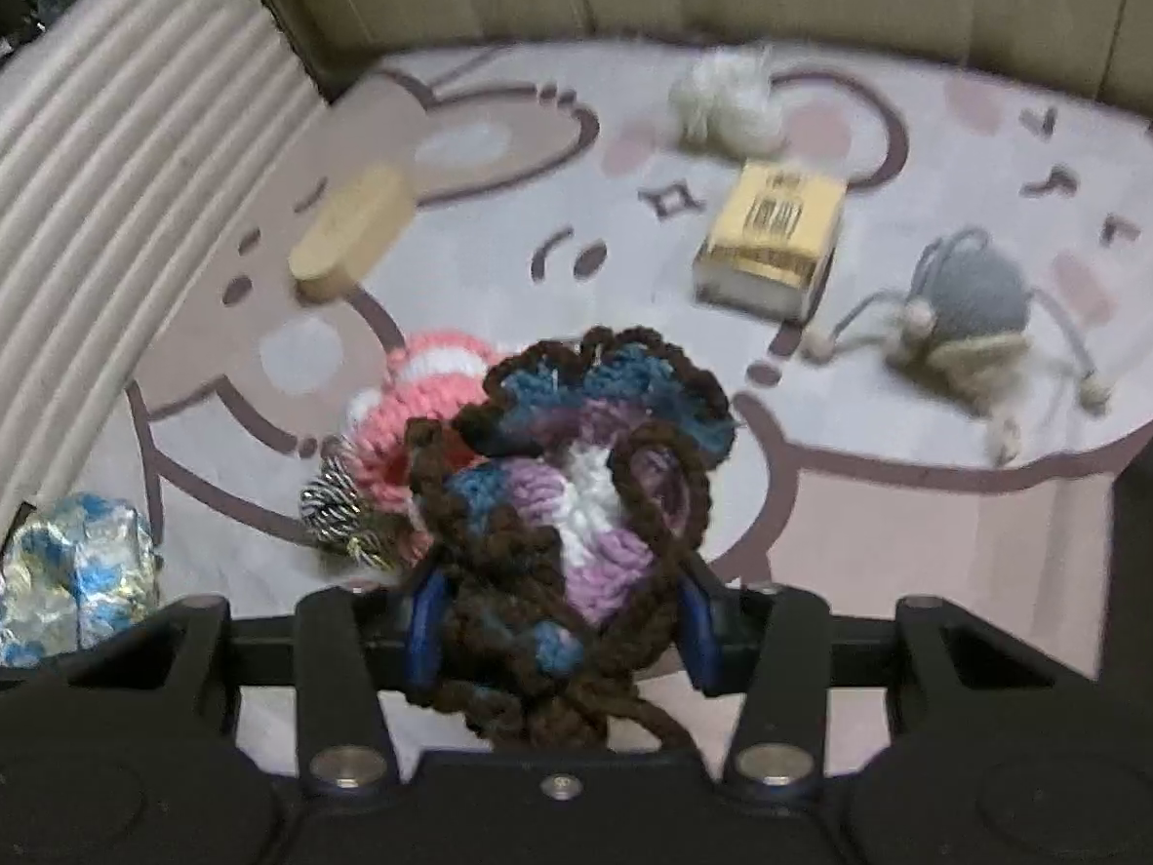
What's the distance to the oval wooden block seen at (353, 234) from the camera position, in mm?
390 mm.
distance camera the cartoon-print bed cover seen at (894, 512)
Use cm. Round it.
25 cm.
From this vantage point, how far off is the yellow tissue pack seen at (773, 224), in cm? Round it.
31 cm.
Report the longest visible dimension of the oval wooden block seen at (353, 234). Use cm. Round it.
10 cm.
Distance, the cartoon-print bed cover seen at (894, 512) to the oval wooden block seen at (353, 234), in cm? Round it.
31 cm.
